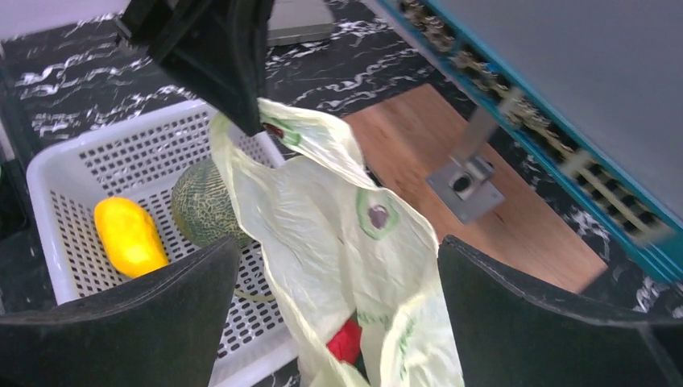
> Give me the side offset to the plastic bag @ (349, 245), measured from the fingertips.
1.0 cm to the right, roughly.
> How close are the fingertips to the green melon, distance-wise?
I'd put it at 27.7 cm.
